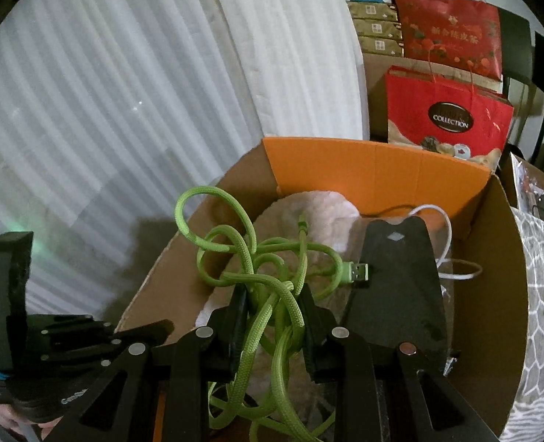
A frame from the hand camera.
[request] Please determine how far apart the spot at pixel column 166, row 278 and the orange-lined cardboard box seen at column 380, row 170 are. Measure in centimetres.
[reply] About 21.1 cm.
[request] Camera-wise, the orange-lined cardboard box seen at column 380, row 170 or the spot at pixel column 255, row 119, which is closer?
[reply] The orange-lined cardboard box seen at column 380, row 170.
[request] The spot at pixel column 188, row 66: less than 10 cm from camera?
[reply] No.
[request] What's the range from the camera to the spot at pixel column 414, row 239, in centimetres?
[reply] About 14.5 cm.
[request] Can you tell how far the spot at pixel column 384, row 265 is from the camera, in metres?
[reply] About 0.146 m.
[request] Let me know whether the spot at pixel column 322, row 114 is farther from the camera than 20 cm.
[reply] Yes.
